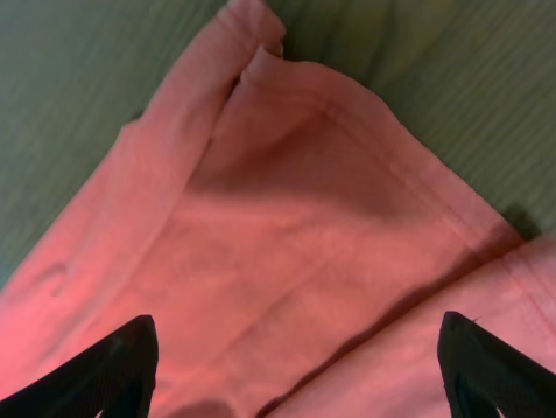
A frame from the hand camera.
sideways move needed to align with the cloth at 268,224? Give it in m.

Left 0.013 m.

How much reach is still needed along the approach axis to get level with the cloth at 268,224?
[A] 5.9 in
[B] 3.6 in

[B]

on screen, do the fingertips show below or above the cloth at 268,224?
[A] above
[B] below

[B]

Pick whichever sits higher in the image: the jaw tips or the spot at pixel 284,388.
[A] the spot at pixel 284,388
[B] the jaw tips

[B]

